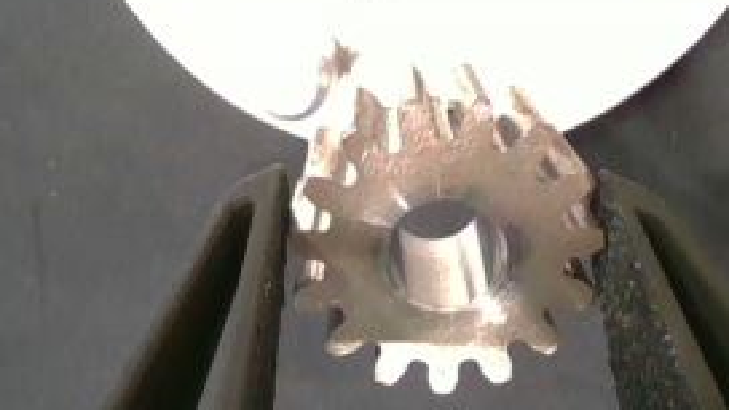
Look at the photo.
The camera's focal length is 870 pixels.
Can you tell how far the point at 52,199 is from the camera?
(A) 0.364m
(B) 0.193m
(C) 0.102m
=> (B)
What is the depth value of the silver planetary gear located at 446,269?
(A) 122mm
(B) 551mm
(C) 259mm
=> (A)
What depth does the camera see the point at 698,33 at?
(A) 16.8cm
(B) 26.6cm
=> (A)
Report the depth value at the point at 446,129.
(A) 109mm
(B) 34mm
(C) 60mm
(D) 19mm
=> (A)
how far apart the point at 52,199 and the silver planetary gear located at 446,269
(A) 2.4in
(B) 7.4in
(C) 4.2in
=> (C)
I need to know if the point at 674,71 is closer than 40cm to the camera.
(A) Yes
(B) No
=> (A)
